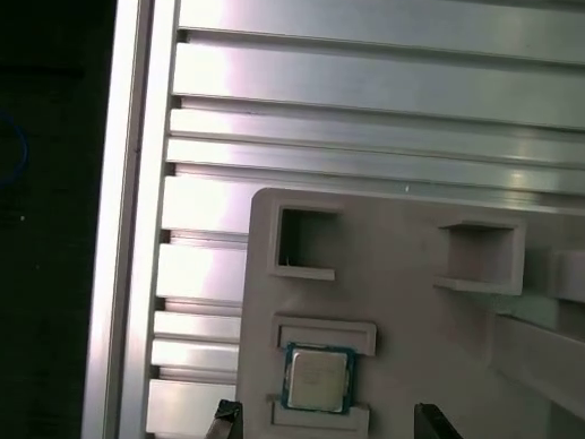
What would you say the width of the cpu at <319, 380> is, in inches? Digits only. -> 1.5
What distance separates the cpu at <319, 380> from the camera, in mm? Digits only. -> 243
